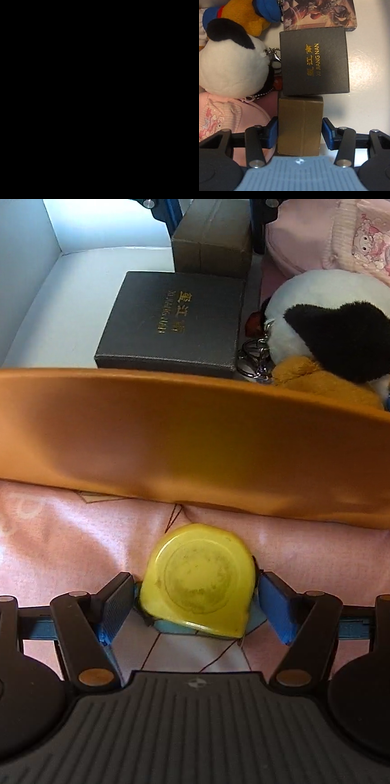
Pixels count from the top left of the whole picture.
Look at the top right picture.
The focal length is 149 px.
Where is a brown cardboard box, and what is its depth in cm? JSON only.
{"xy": [300, 124], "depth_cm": 11.9}
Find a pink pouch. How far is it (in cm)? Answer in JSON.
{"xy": [222, 121], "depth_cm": 15.2}
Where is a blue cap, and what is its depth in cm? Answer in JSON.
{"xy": [268, 6], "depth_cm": 15.1}
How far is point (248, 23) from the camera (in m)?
0.153
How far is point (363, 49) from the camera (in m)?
0.174
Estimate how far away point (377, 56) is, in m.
0.171
